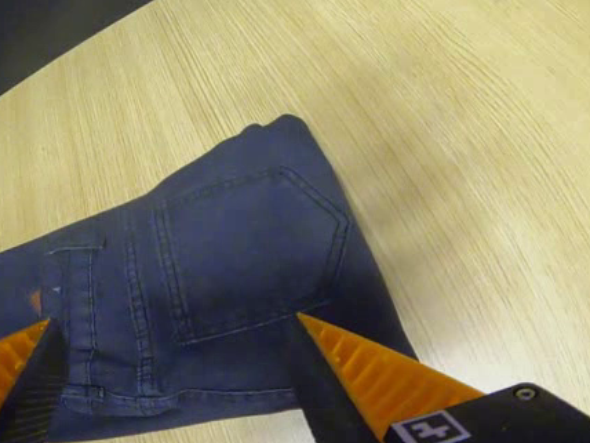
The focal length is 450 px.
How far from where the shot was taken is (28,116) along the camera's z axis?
40.6 centimetres

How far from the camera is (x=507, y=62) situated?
28.1cm

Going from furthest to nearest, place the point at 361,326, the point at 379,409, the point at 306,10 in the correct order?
1. the point at 306,10
2. the point at 361,326
3. the point at 379,409

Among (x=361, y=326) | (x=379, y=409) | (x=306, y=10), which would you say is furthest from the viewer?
(x=306, y=10)

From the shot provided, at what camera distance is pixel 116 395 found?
0.253m

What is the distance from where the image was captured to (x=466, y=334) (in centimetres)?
24.4

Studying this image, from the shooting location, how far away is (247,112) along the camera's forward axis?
0.331 meters

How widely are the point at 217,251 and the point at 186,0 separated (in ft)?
1.007

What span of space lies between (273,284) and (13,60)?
410 mm

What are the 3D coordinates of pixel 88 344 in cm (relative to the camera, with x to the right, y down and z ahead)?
(-13.3, 10.2, 27.2)

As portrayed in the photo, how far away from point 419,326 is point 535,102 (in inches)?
7.12

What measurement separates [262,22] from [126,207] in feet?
0.714

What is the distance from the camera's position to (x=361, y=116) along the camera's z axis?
0.992ft

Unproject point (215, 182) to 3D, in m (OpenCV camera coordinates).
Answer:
(-0.052, -0.029, 0.289)

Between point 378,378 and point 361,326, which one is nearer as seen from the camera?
point 378,378

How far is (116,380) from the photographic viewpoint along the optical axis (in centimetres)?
25.7

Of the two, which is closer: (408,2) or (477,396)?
(477,396)

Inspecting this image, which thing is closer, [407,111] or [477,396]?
[477,396]

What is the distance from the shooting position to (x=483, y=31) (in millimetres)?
293

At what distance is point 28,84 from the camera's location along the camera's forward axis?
0.424m

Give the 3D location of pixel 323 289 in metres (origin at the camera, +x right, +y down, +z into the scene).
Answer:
(0.017, 0.043, 0.248)

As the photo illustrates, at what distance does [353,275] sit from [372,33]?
0.695 feet

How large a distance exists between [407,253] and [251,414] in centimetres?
14.2
